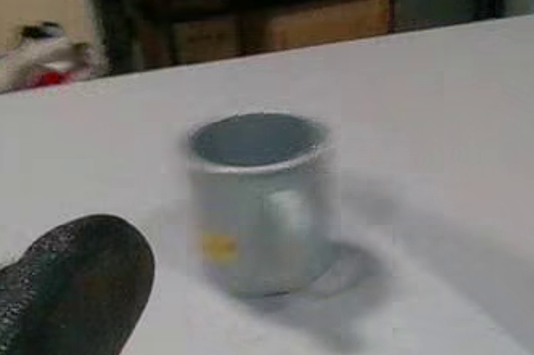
At what distance from the camera does the mug appear? -> 32.0 cm
What does the mug measure lengthwise? -> 10.7 cm
Does the mug measure less than 5 cm from side to side? -> no
